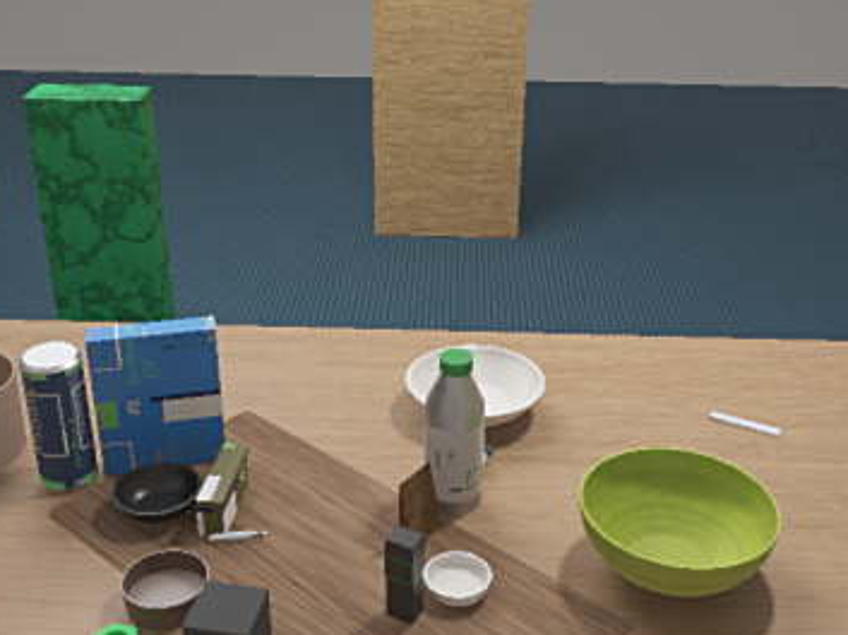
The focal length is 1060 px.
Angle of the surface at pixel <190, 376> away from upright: 0 degrees
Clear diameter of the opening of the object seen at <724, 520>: 16 centimeters
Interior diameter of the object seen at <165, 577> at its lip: 7 centimeters
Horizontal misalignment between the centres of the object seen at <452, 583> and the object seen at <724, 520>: 19 centimeters
